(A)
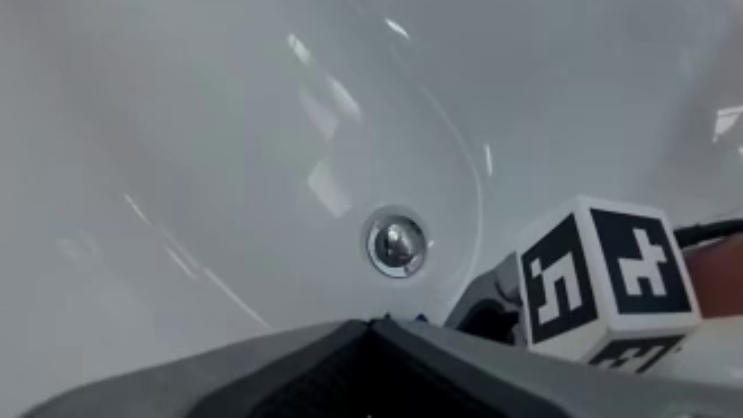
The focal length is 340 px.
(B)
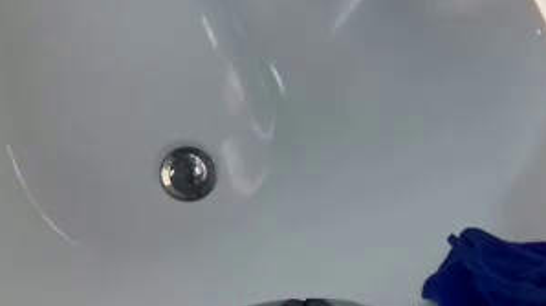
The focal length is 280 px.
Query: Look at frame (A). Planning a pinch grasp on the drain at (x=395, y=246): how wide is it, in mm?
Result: 69 millimetres
